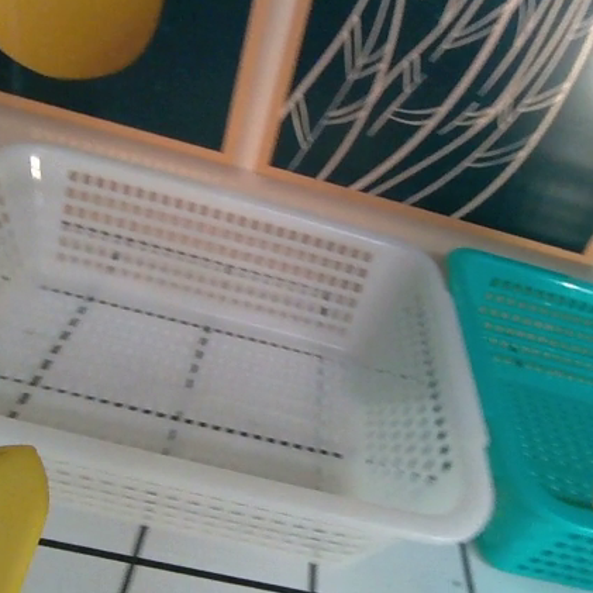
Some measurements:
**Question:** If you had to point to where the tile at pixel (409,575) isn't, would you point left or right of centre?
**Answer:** left

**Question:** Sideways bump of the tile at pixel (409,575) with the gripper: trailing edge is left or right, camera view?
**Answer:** left

